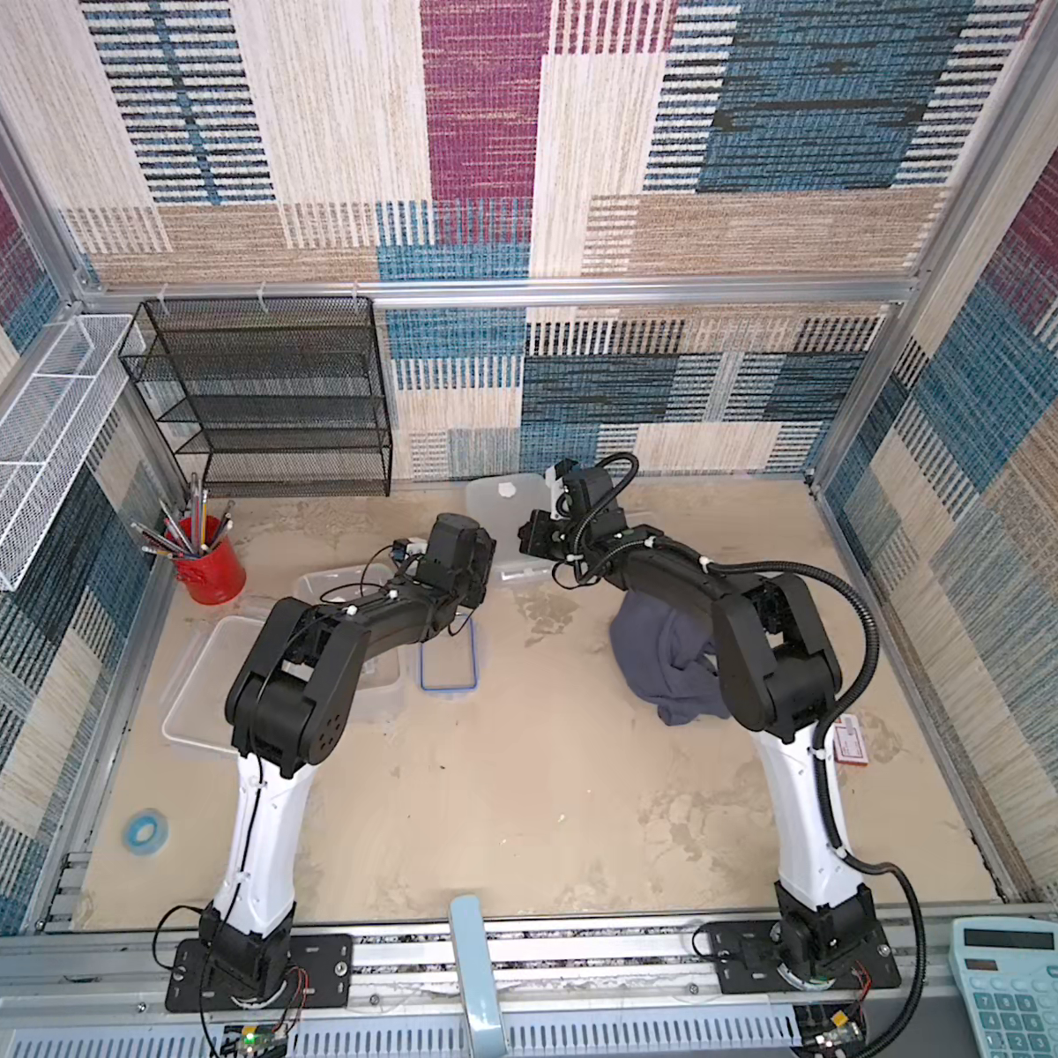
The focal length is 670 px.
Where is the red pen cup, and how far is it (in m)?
(209, 562), 1.013 m
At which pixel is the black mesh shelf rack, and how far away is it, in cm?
(261, 389), 111.2 cm
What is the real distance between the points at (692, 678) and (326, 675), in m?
0.55
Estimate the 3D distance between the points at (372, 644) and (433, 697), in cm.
37.9
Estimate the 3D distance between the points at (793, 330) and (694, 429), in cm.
22.4
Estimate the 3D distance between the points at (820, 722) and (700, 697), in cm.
30.6
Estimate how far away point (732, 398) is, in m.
1.15
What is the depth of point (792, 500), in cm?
122.5
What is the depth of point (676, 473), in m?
1.26
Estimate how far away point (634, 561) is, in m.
0.77
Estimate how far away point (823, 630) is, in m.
0.62
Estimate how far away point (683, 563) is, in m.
0.71
